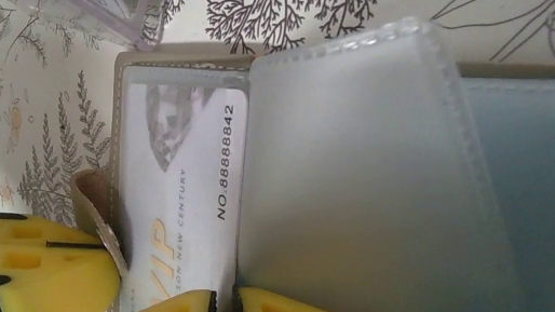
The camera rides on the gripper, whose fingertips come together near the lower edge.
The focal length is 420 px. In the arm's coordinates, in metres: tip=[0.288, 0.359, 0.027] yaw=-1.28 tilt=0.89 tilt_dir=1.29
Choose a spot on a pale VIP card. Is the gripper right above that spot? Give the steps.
Pale VIP card: at (185, 131)
Where the gripper would land: (237, 303)
Error right in the picture ~ -0.015 m
Error up in the picture ~ 0.039 m
Picture right, in the arm's axes = (cos(yaw), sin(yaw)) = (cos(-1.28), sin(-1.28)) = (0.287, -0.958)
Picture up, in the arm's axes = (-sin(yaw), cos(yaw)) = (0.958, 0.287)
Move = error right * picture right + error up * picture up = -0.015 * (0.287, -0.958) + 0.039 * (0.958, 0.287) = (0.033, 0.026) m
Target = tip + move = (0.288, 0.359) + (0.033, 0.026) = (0.321, 0.385) m
Length of the move = sqrt(0.033**2 + 0.026**2) = 0.042 m
Lined up (within 0.02 m)? 0.042 >= 0.02, so no
